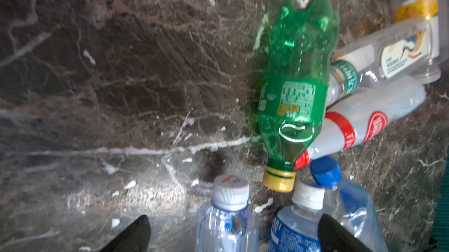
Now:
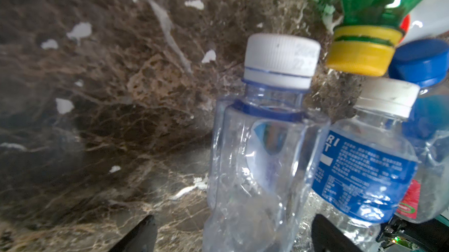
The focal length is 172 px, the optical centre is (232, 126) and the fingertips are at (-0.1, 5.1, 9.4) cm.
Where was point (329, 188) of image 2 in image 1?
out of view
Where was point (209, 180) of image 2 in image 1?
out of view
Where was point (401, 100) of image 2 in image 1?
[313, 198]
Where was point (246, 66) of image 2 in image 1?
[212, 196]
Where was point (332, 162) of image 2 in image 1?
[278, 241]
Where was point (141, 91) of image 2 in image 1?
[156, 208]
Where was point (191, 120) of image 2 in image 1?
[183, 220]
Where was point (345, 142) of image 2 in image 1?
[284, 227]
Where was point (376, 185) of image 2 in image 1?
out of view
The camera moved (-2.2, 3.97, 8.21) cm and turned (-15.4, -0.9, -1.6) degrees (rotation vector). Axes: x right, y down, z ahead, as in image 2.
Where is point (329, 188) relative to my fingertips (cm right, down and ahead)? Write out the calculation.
Match in image 1: out of view, so can't triangulate
Depth ≈ 12.5 cm
Right of the camera ≈ 7.1 cm
Down from the camera ≈ 4.3 cm
From the fingertips = (right, down, depth) - fingertips = (7.1, 4.3, 12.5) - (-0.1, 5.1, 9.4) = (7.2, -0.8, 3.1) cm
Between the fingers? no
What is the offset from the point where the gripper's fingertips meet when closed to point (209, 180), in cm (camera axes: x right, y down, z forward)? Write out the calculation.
Match in image 1: out of view, so can't triangulate
Depth ≈ 10.0 cm
Right of the camera ≈ -1.4 cm
Down from the camera ≈ 3.0 cm
From the fingertips = (right, down, depth) - fingertips = (-1.4, 3.0, 10.0) - (-0.1, 5.1, 9.4) = (-1.3, -2.1, 0.6) cm
Between the fingers? maybe
